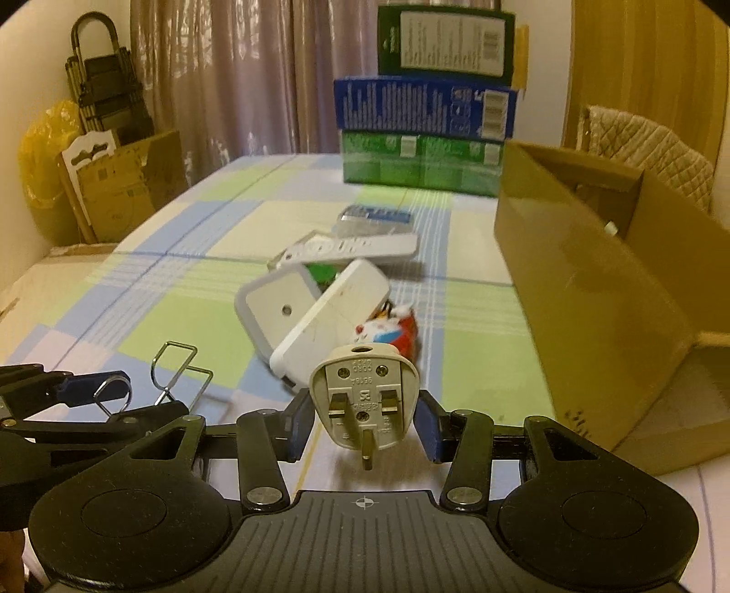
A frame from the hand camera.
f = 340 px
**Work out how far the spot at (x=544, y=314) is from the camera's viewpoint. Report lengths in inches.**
From where the picture was taken, the spot at (x=544, y=314) is about 9.5 in away.

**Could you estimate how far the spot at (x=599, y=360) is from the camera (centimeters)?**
Along the camera's viewing axis, the spot at (x=599, y=360) is 15.4 cm out.

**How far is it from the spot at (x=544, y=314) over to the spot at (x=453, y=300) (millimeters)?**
The straight-line distance between the spot at (x=544, y=314) and the spot at (x=453, y=300) is 93 mm.

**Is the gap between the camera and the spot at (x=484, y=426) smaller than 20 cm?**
Yes

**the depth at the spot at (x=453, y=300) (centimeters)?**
The spot at (x=453, y=300) lies at roughly 31.2 cm from the camera.

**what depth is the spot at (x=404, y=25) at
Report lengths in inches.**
The spot at (x=404, y=25) has a depth from the camera of 14.1 in.

